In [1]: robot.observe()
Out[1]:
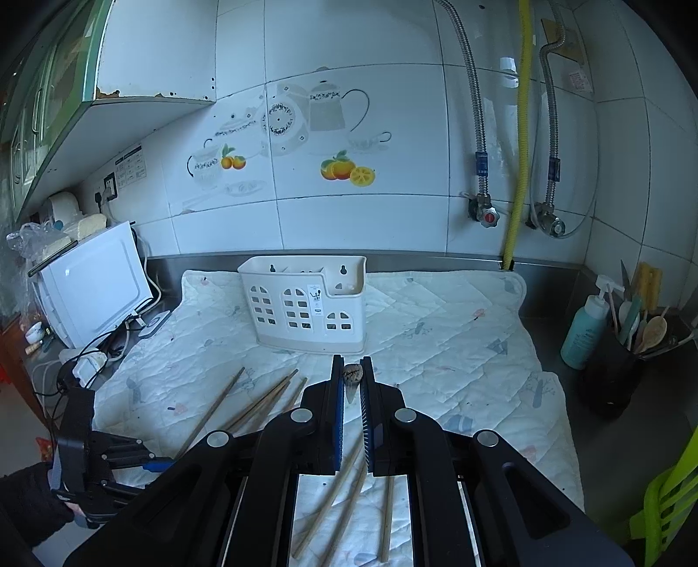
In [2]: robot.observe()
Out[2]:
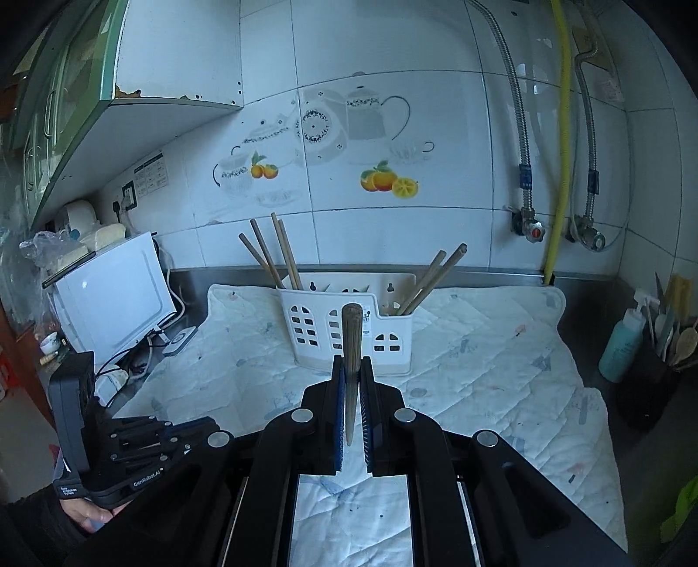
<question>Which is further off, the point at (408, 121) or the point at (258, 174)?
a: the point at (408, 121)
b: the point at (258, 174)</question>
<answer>b</answer>
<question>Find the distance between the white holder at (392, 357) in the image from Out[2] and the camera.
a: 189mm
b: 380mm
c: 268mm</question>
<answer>b</answer>
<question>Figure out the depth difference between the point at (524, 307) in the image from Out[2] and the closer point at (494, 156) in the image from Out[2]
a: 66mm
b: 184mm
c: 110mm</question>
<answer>a</answer>
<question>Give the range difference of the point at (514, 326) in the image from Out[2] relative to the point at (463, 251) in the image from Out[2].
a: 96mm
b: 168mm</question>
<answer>b</answer>
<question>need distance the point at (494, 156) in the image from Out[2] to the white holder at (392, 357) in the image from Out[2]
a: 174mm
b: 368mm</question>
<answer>b</answer>
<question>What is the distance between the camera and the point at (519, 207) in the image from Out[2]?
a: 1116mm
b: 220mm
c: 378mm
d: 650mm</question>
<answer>c</answer>
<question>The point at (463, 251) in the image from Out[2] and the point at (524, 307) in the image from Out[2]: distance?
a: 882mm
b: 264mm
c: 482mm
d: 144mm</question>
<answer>b</answer>
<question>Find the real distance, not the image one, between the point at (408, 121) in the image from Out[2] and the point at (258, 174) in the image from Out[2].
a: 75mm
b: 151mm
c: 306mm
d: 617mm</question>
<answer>c</answer>
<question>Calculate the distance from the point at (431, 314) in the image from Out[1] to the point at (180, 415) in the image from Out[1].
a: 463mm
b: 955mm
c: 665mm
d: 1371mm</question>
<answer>a</answer>
